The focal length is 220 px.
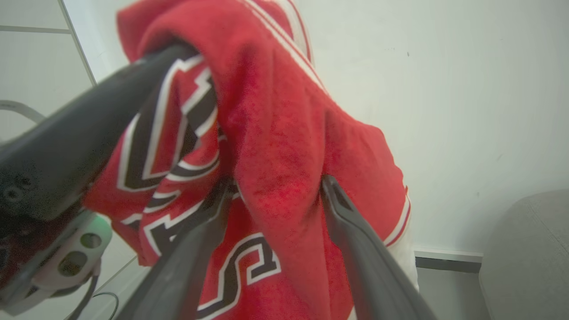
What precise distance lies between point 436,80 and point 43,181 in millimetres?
576

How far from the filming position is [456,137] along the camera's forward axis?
1.571 feet

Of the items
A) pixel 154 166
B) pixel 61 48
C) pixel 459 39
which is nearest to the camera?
pixel 154 166

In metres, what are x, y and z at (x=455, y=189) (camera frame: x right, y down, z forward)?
(0.417, 0.075, 0.526)

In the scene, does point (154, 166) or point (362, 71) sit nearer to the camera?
point (154, 166)

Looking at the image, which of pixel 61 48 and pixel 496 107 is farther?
pixel 61 48

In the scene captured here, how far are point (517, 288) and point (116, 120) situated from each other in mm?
511

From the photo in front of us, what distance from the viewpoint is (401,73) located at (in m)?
0.467

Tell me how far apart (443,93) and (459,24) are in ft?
0.424

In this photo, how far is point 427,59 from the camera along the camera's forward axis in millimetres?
440

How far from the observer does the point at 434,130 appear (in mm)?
490

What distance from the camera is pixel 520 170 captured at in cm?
45.8

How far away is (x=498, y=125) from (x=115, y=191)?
628 mm

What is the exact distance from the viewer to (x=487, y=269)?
0.401m

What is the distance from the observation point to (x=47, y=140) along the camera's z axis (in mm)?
71

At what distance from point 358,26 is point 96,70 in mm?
817

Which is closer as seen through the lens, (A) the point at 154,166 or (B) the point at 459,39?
(A) the point at 154,166

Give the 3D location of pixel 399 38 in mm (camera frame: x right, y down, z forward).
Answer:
(237, -247, 442)

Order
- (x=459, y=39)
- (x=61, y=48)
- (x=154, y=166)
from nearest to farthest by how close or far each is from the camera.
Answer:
1. (x=154, y=166)
2. (x=459, y=39)
3. (x=61, y=48)

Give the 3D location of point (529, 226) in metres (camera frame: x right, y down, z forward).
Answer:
(0.383, 0.107, 0.324)

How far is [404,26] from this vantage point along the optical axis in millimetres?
431

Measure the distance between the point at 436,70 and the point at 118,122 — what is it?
21.53 inches

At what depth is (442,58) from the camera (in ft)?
1.411
